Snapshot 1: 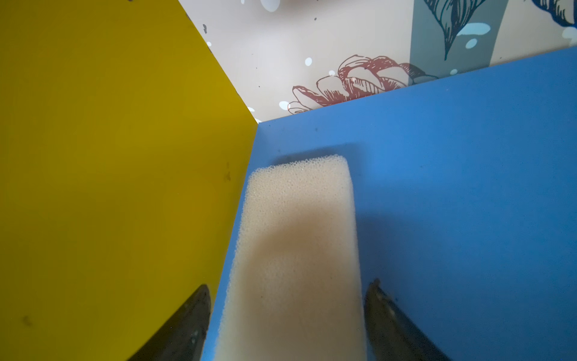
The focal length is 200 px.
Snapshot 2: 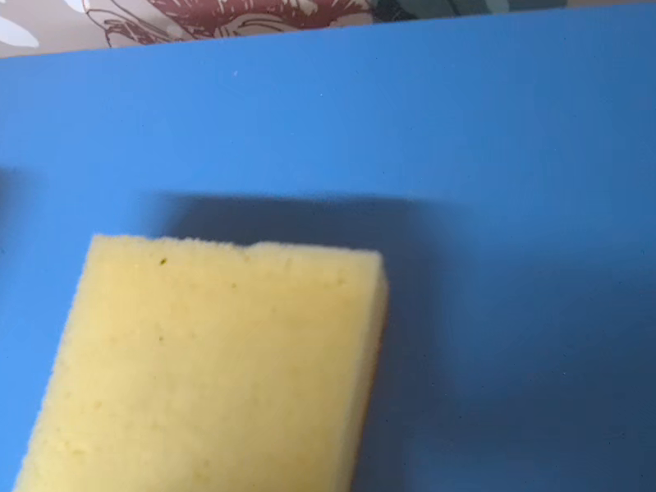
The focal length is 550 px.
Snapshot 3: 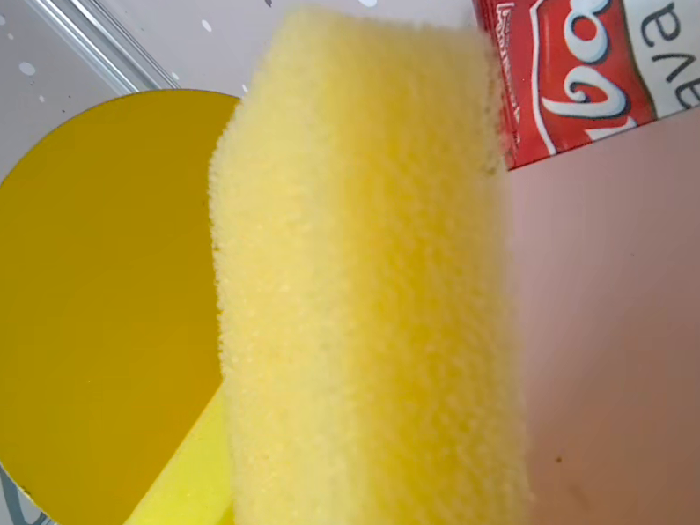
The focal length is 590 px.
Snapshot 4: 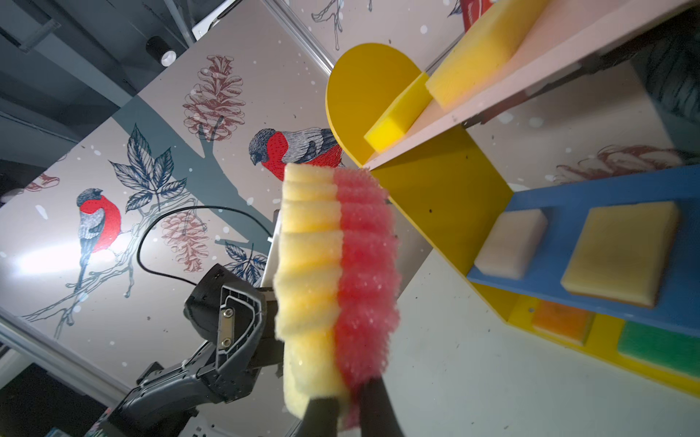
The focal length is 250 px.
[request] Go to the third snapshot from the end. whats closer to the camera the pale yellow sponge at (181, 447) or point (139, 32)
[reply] the pale yellow sponge at (181, 447)
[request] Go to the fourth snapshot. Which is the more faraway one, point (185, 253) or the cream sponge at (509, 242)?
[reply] point (185, 253)
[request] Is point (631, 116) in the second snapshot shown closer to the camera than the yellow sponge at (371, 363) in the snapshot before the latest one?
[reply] no
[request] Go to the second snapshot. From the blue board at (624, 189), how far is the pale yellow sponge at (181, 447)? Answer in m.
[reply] 0.104m
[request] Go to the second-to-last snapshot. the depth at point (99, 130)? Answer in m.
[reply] 0.263m
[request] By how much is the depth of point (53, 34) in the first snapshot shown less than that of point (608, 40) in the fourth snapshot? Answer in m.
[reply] 0.040m
